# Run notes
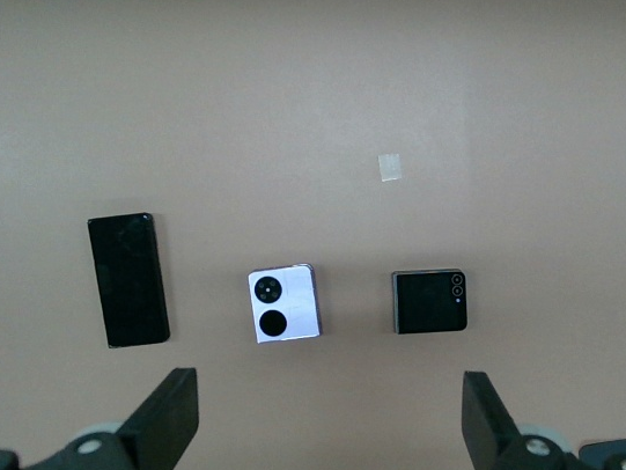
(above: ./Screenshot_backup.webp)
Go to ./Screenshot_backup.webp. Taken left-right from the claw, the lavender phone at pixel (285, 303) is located 8 cm to the left.
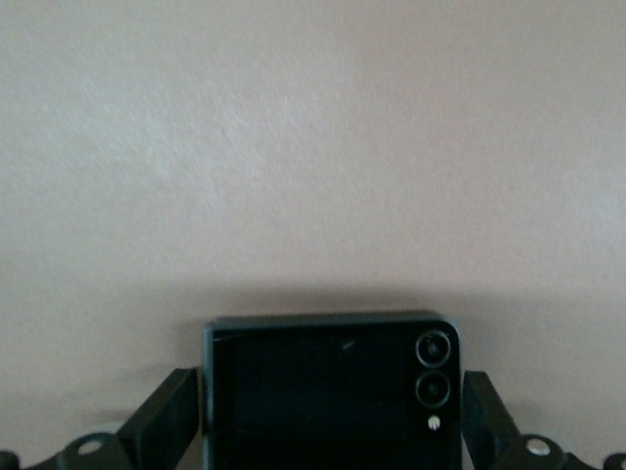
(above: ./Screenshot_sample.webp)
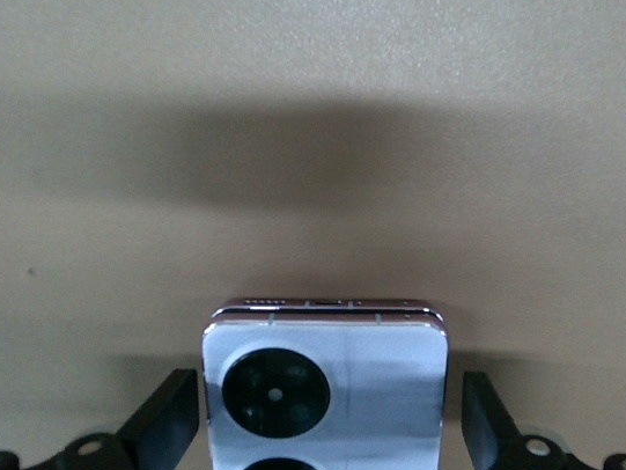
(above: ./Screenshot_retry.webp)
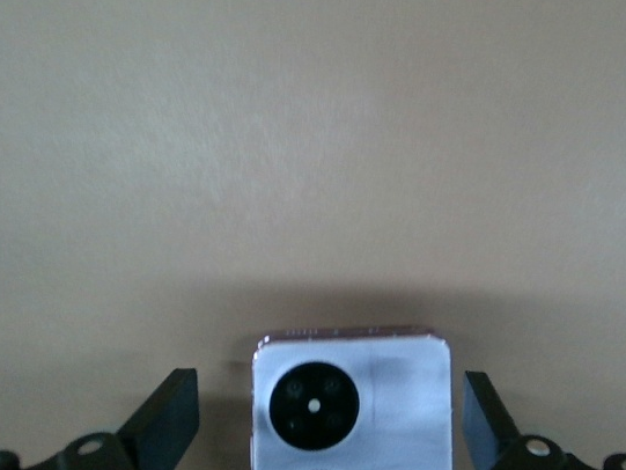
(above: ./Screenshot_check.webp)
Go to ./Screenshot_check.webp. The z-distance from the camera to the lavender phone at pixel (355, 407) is 14 cm.
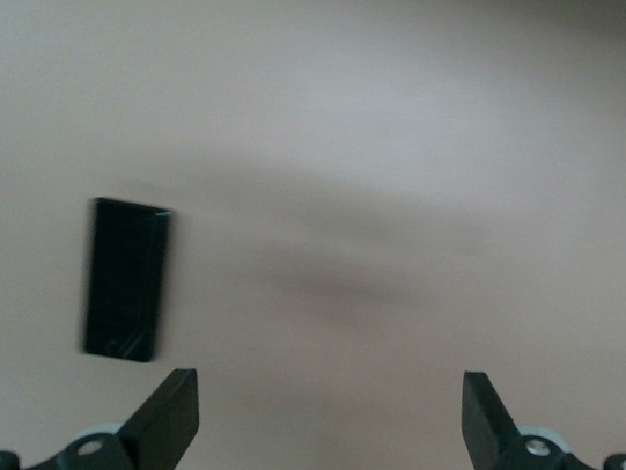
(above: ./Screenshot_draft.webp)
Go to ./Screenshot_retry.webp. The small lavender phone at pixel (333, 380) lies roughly 3 cm from the fingertips.
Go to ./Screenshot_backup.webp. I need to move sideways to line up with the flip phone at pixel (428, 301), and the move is 9 cm to the right.
